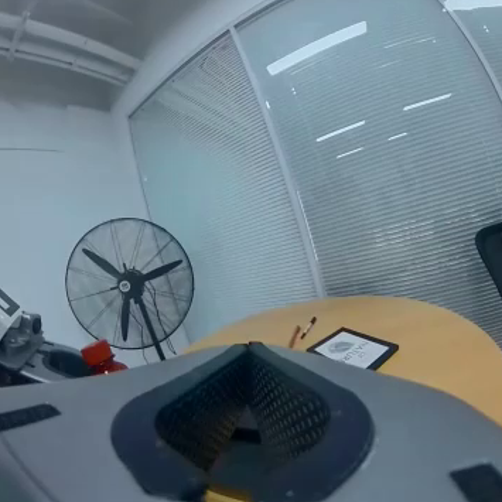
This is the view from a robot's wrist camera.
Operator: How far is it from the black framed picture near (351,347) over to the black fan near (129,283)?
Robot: about 109 centimetres
